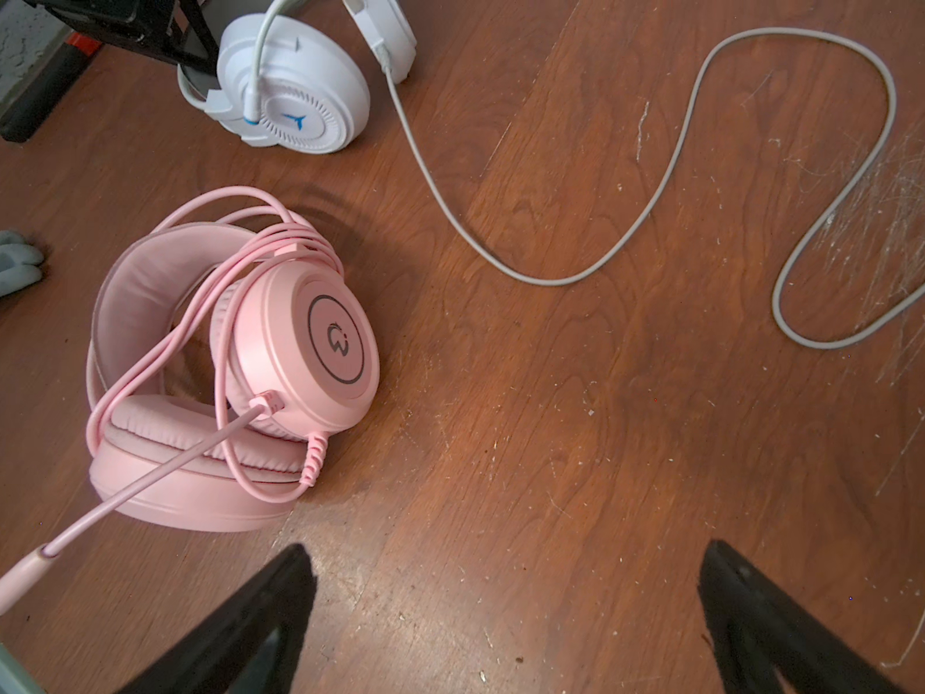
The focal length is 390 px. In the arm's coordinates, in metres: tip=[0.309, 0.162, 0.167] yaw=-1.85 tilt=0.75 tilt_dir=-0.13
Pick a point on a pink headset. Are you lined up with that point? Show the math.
Pink headset: at (226, 459)
Spot straight below the gripper: (533, 497)
Error right in the picture ≈ -0.137 m
Error up in the picture ≈ 0.023 m
Picture right, in the arm's axes = (cos(yaw), sin(yaw)) = (cos(-1.85), sin(-1.85)) = (-0.276, -0.961)
Picture up, in the arm's axes = (-sin(yaw), cos(yaw)) = (0.961, -0.276)
Move = error right × picture right + error up × picture up = -0.137 × (-0.276, -0.961) + 0.023 × (0.961, -0.276) = (0.060, 0.125) m
Target = tip + move = (0.309, 0.162) + (0.060, 0.125) = (0.369, 0.287) m
Distance to move = √(0.060² + 0.125²) = 0.139 m
Lined up (within 0.02 m)? 0.139 ≥ 0.02, so no
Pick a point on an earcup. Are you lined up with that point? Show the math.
Earcup: at (238, 394)
Spot straight below the gripper: (533, 497)
Error right in the picture ≈ -0.140 m
Error up in the picture ≈ 0.052 m
Picture right, in the arm's axes = (cos(yaw), sin(yaw)) = (cos(-1.85), sin(-1.85)) = (-0.276, -0.961)
Picture up, in the arm's axes = (-sin(yaw), cos(yaw)) = (0.961, -0.276)
Move = error right × picture right + error up × picture up = -0.140 × (-0.276, -0.961) + 0.052 × (0.961, -0.276) = (0.089, 0.120) m
Target = tip + move = (0.309, 0.162) + (0.089, 0.120) = (0.398, 0.282) m
Distance to move = √(0.089² + 0.120²) = 0.149 m
Lined up (within 0.02 m)? 0.149 ≥ 0.02, so no
